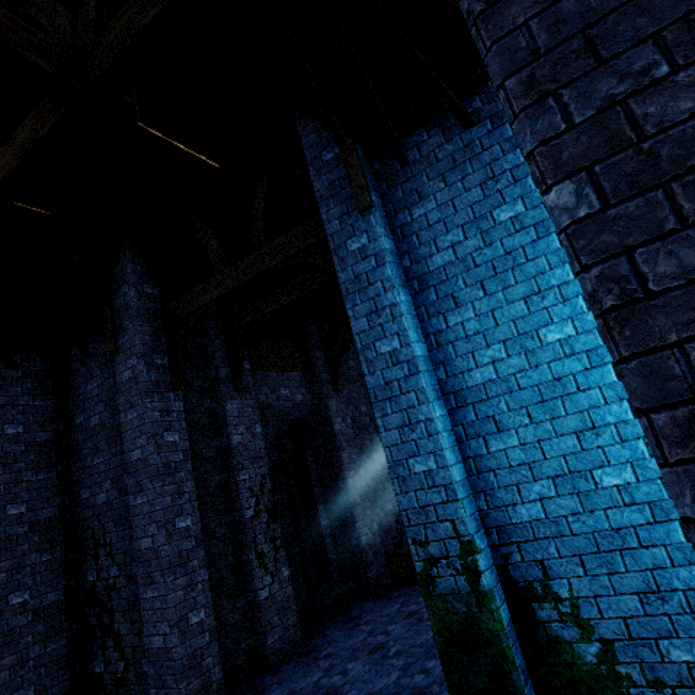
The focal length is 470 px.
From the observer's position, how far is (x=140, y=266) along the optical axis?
926cm

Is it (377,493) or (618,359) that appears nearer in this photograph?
(618,359)

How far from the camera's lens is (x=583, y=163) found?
6.14 feet

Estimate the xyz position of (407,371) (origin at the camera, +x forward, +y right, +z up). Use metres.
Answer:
(5.72, 0.74, -0.28)

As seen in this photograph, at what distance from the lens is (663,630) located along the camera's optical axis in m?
4.47

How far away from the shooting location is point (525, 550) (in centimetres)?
514

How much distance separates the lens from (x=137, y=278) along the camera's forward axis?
9.11m

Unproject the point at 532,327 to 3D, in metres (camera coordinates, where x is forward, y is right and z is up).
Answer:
(5.26, 2.09, 0.23)

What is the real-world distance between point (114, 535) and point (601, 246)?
9.81 meters

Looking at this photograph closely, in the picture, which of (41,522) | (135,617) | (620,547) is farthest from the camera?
(41,522)

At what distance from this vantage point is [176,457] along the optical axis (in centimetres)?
854

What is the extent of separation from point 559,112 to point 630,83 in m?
0.26

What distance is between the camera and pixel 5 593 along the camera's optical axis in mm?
8547

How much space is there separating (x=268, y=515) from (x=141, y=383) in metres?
3.83

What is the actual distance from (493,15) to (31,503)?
36.2ft

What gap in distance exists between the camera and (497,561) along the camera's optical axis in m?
5.28

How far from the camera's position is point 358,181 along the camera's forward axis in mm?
6206

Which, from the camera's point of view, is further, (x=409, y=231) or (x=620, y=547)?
(x=409, y=231)

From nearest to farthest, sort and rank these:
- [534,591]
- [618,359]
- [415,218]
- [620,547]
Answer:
[618,359]
[620,547]
[534,591]
[415,218]

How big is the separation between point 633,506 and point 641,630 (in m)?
1.12

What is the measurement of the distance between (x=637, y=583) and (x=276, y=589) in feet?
22.7

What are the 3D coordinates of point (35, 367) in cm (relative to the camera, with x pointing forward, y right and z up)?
(1019, -683, -41)

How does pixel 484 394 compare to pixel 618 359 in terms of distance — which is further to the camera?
pixel 484 394
